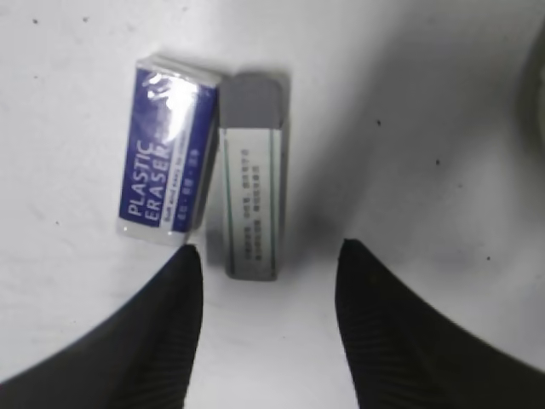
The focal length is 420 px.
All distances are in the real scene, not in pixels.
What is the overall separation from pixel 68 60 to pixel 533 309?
0.140m

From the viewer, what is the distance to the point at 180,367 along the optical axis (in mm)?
97

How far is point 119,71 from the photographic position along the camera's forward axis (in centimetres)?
9.8

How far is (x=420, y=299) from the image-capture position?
0.287 feet

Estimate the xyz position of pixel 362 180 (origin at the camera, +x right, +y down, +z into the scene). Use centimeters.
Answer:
(2.2, -0.2, 10.6)

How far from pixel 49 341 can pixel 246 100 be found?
10.2 cm

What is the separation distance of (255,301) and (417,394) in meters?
0.067

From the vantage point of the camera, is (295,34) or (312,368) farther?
(312,368)

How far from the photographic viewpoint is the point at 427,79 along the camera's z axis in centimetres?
9.5

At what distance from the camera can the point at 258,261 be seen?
0.366 ft

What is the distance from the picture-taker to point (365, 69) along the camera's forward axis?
0.311 ft

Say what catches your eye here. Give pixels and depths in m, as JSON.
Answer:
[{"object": "grey-white sleeved block", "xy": [253, 197], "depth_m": 0.103}]

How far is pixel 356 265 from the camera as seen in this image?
10.3cm

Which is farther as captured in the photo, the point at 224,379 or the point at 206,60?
the point at 224,379

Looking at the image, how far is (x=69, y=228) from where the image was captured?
116 millimetres

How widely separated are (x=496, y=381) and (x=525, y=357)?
0.086 meters

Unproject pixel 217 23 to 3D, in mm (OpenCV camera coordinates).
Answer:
(-13, -37, 93)

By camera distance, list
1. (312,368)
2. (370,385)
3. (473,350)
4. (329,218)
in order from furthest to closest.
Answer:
(312,368), (329,218), (370,385), (473,350)
